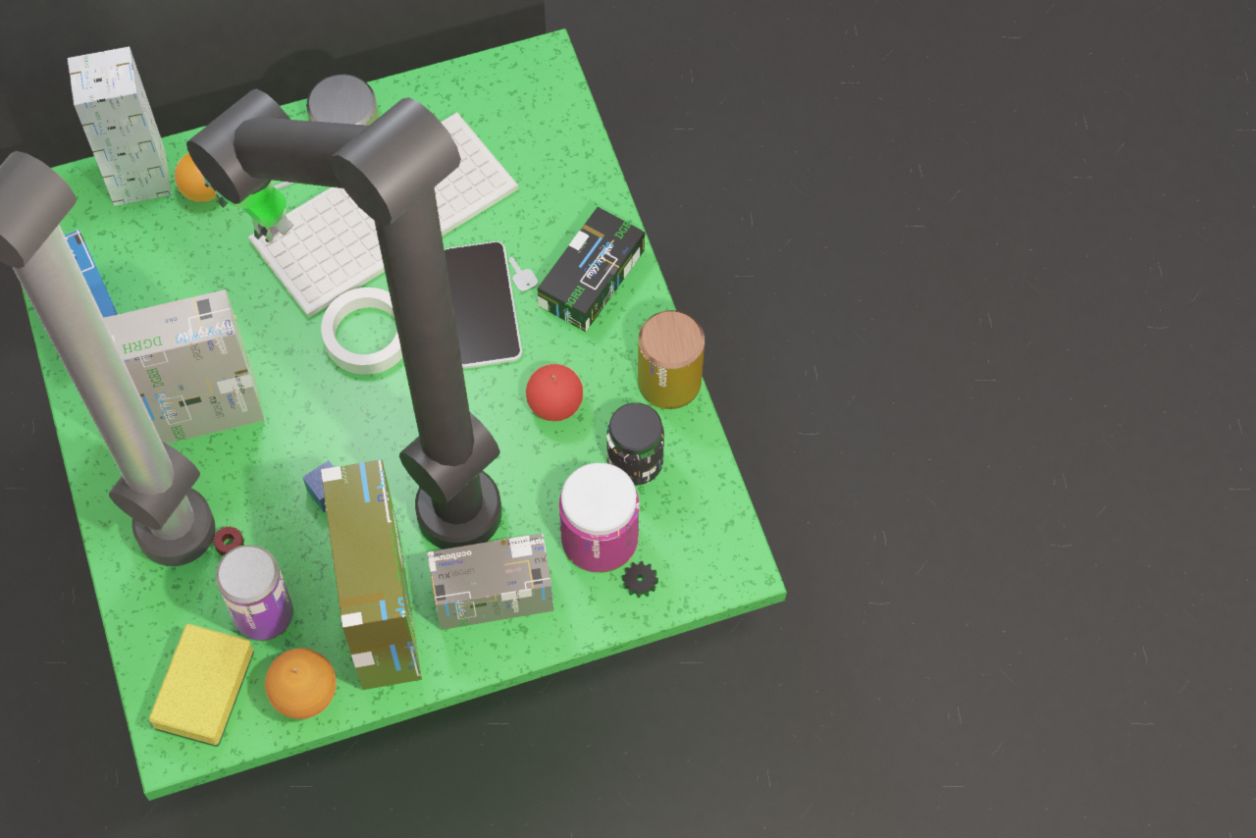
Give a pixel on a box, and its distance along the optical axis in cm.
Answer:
[120, 126], 246.5 cm

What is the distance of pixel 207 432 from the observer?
2465 millimetres

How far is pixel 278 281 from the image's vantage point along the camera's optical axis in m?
2.56

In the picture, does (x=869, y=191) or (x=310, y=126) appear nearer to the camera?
(x=310, y=126)

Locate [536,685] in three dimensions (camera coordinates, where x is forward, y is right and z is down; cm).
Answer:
(304.7, -12.9, 37.6)

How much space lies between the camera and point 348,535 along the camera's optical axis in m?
2.20

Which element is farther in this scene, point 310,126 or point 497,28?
point 497,28

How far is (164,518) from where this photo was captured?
7.488 feet

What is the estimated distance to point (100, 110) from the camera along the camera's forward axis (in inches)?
95.71

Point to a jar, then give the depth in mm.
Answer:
(599, 517), 2297 mm

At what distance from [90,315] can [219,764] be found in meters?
0.58

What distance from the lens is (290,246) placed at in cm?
256.0

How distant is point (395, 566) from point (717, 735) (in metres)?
0.95

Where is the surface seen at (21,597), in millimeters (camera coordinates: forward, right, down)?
(3103, -872, 256)

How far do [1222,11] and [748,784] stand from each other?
154.5cm

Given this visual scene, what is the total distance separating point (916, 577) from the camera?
3.12 m

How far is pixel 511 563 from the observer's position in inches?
91.29

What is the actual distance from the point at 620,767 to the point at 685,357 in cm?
82.1

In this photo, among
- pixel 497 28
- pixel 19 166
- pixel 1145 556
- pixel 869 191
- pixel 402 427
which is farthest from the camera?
pixel 869 191
